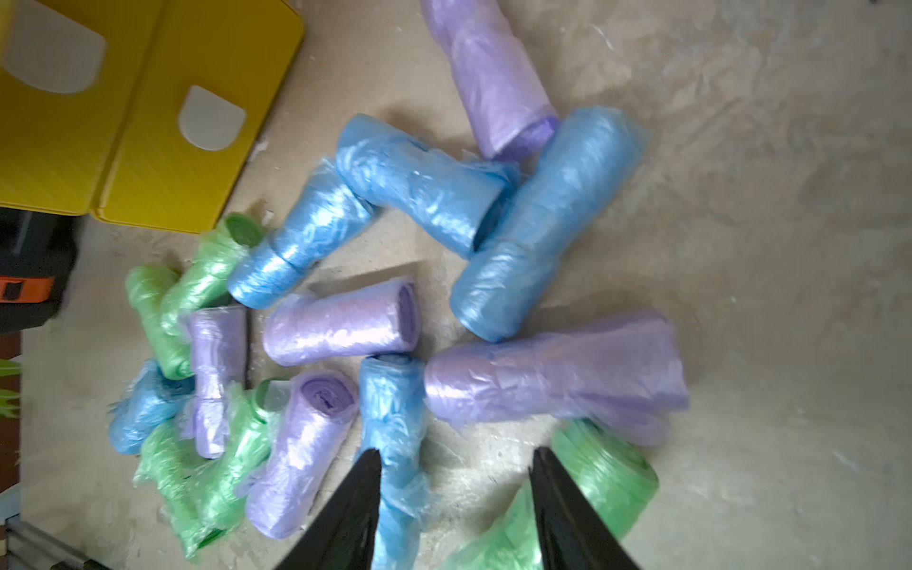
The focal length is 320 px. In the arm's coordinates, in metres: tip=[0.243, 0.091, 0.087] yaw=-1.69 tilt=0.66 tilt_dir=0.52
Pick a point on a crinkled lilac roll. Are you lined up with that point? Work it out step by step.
Crinkled lilac roll: at (553, 381)
Going straight down, the gripper lands at: (504, 412)
Offset right in the image: about 0.020 m
Offset up in the image: about 0.016 m
Image right, in the arm's axes = (cos(yaw), sin(yaw)) = (cos(-1.69), sin(-1.69)) = (-0.119, -0.993)
Image up, in the arm's axes = (-sin(yaw), cos(yaw)) = (0.993, -0.119)
Move = offset right * image right + offset up * image up = 0.020 * (-0.119, -0.993) + 0.016 * (0.993, -0.119) = (0.014, -0.022) m
Target = tip + move = (0.243, 0.091) + (0.014, -0.022) = (0.257, 0.069) m
Distance to move = sqrt(0.014^2 + (-0.022)^2) = 0.026 m
Lined up (within 0.02 m)? 0.026 >= 0.02, so no
